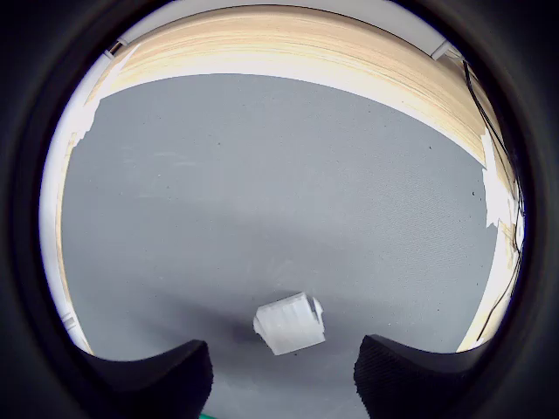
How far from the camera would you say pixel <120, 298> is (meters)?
0.110 m
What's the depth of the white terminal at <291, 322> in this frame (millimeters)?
97 mm
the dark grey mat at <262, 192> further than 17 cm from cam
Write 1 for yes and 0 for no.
0
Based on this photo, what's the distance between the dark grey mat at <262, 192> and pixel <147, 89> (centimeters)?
10.8 cm
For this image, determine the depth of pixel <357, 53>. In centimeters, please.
10.5 cm
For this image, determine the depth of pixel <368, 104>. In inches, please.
4.1 in
